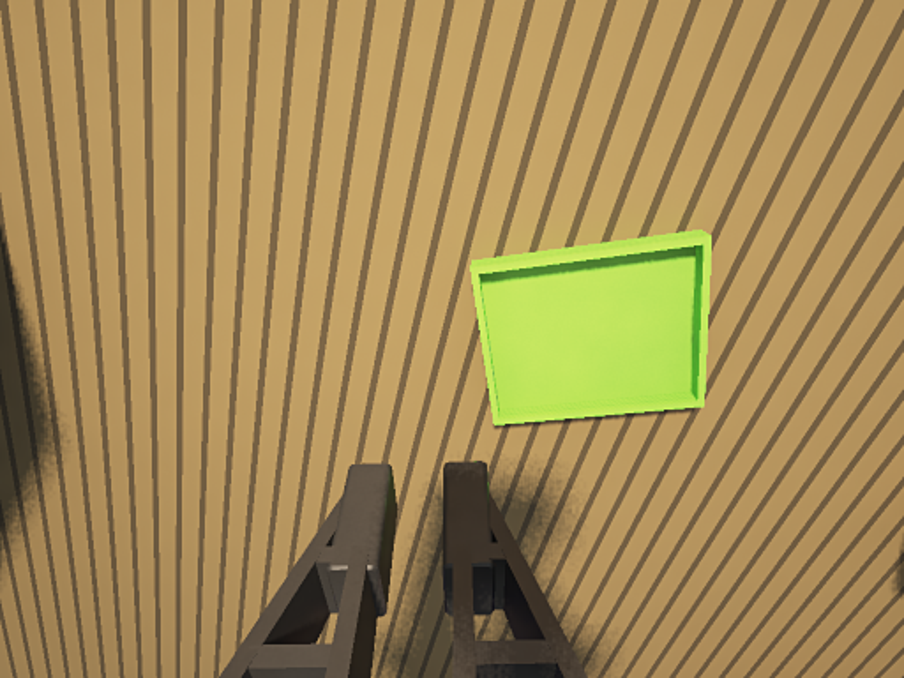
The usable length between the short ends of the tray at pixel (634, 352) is 3.2 inches.
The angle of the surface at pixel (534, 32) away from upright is 90°.
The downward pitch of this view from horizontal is 65°.
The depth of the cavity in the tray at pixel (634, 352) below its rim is 0.3 inches.
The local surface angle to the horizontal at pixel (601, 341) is 0°.
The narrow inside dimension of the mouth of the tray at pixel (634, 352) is 2.6 inches.
